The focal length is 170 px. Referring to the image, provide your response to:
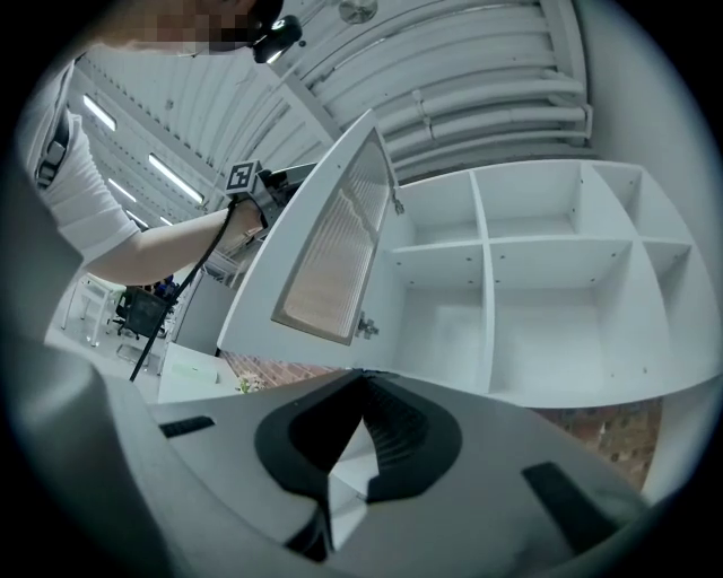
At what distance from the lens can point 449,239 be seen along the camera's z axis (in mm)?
648

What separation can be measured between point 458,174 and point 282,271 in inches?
23.97

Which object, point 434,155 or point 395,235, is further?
point 434,155

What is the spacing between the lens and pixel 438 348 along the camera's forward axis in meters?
0.494

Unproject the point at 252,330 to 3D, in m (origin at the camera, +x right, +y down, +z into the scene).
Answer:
(-0.147, 0.059, 0.201)

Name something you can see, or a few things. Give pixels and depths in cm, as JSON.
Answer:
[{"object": "shelves", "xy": [489, 281], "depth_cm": 28.4}]

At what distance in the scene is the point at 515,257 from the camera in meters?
0.322

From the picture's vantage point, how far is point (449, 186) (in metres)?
0.521

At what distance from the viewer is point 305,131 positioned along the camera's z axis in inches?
49.09

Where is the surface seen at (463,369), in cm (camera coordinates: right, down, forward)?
(29.8, 24.5, 42.8)

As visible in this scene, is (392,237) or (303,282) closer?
(303,282)

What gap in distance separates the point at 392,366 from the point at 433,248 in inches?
15.42

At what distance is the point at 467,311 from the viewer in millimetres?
495

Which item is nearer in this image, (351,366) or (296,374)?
(351,366)

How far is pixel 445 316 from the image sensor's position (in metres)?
0.527

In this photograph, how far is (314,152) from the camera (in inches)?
57.17

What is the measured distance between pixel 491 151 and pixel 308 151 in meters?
1.634

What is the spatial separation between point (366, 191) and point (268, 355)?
42.3 cm
